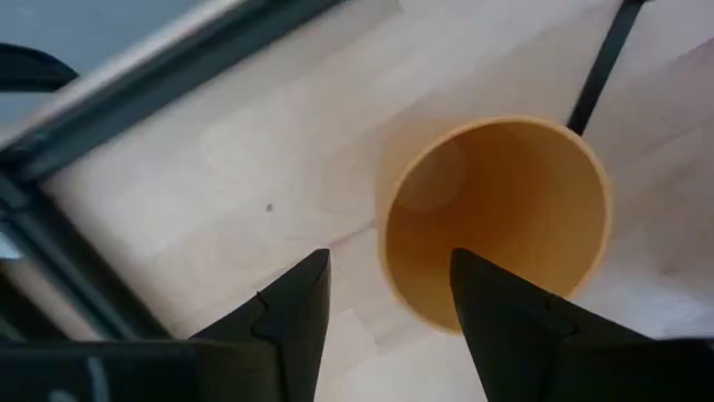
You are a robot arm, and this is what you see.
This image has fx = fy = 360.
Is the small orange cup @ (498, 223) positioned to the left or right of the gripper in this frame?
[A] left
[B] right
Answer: [B] right
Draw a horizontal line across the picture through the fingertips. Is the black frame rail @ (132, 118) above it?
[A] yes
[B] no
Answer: [A] yes
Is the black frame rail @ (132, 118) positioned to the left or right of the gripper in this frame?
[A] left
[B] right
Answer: [A] left
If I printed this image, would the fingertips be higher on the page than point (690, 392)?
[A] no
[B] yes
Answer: [B] yes
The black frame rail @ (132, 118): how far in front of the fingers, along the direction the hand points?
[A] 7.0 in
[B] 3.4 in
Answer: [B] 3.4 in
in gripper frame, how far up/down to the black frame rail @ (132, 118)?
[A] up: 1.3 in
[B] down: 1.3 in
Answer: [A] up: 1.3 in
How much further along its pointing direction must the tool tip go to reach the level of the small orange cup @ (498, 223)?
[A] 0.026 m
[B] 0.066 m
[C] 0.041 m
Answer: [B] 0.066 m
